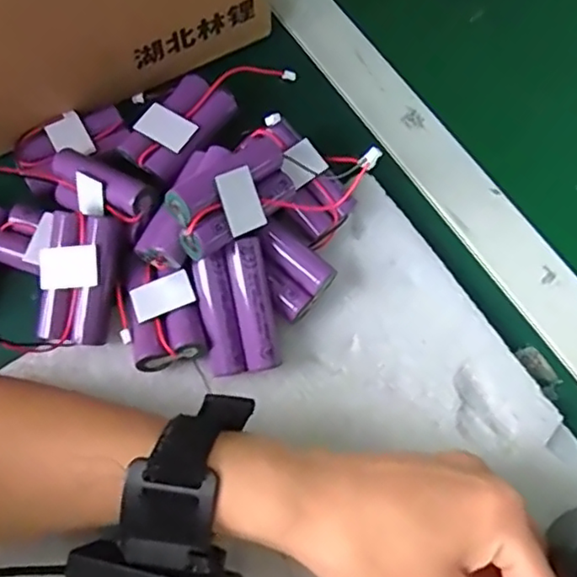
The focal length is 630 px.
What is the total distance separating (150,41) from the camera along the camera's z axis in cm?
34.6

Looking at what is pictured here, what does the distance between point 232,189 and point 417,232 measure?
4.70 inches

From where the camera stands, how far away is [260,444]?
26.4 cm

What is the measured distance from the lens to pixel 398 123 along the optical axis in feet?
1.29

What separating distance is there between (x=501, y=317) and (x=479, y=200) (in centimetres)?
7.4

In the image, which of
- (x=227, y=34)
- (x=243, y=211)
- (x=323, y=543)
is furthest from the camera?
(x=227, y=34)

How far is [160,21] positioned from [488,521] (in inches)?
11.49

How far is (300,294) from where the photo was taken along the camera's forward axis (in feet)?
1.07

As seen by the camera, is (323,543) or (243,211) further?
(243,211)

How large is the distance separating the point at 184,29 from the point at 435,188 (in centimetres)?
17.7

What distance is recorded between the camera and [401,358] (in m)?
0.33

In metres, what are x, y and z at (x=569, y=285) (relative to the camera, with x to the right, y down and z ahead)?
(0.158, -0.002, 0.362)

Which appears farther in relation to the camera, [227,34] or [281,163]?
[227,34]

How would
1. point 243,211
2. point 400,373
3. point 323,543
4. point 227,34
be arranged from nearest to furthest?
point 323,543, point 243,211, point 400,373, point 227,34

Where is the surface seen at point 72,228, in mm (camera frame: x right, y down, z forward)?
(-110, -31, 314)

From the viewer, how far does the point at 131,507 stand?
0.24 meters

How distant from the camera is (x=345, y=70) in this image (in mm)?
406

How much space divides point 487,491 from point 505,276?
0.15 metres

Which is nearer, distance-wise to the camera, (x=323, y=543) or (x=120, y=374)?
(x=323, y=543)

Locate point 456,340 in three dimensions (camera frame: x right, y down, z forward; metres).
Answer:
(0.087, 0.027, 0.336)

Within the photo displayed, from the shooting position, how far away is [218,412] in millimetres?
267

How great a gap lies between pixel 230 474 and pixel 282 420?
0.258 ft

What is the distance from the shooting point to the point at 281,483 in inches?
9.58
